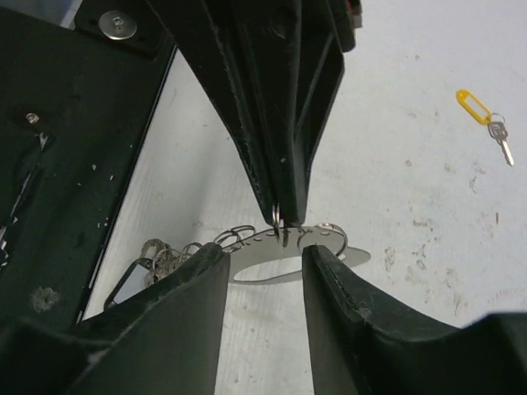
Q: Which sideways error, left or right from the camera's view, does the gripper have when the silver key located at (496, 128) is the reference?
A: Left.
Q: If you read the photo like a line of English text, does the yellow tag located at (469, 102) come before or after the middle?
A: After.
